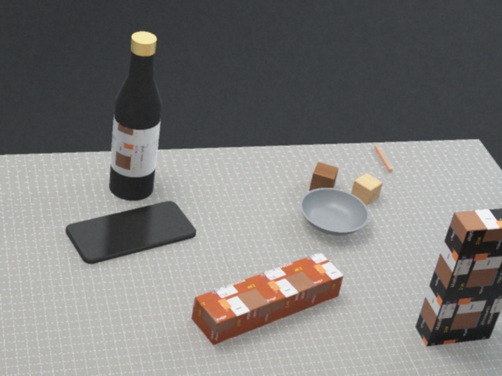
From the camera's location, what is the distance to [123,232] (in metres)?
1.262

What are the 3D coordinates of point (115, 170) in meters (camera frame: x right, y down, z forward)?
(-0.178, -0.023, 1.308)

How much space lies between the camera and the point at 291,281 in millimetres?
1189

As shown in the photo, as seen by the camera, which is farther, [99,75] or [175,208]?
[99,75]

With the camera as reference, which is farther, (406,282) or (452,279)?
(406,282)

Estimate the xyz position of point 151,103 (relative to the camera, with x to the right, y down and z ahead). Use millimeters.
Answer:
(-125, -106, 1248)

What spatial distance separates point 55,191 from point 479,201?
0.603 m

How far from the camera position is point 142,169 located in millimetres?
1300

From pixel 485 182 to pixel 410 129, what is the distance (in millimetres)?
1529

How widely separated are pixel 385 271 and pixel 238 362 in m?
0.264

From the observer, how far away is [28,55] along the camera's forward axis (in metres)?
3.027

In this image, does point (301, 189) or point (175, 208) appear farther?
point (301, 189)

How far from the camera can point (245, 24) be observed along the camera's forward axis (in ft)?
11.099

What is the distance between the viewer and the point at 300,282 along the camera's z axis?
3.905ft

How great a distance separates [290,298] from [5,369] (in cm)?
33.5

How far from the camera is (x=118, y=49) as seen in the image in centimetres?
312.8

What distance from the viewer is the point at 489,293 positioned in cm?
115.6
